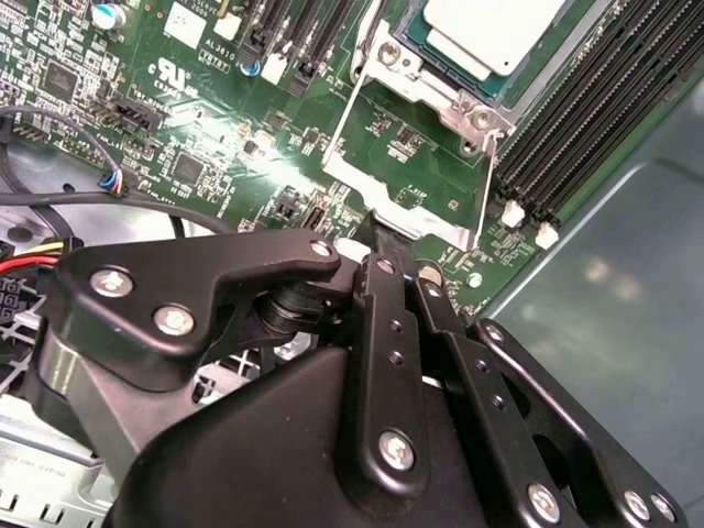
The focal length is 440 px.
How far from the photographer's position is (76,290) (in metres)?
0.067

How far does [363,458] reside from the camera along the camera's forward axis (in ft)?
0.200

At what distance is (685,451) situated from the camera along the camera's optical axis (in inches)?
10.11

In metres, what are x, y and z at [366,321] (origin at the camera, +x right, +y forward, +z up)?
(0.004, 0.096, -0.013)

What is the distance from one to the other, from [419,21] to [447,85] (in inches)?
1.02

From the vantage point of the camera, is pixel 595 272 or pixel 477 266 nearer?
pixel 595 272

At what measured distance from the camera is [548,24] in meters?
0.159

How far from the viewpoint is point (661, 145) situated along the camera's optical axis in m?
0.180

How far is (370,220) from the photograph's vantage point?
168mm

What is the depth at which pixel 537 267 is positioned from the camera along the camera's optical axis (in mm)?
213

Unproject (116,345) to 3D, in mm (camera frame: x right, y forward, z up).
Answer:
(-36, 66, -13)

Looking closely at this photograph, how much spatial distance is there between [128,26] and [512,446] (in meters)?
0.190

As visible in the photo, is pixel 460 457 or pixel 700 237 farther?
pixel 700 237

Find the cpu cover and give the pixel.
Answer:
[407, 215]

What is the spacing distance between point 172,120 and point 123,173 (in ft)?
0.113

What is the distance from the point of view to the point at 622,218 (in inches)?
7.17

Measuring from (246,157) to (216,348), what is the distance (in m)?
0.114

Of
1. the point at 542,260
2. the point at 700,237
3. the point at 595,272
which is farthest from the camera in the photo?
the point at 542,260
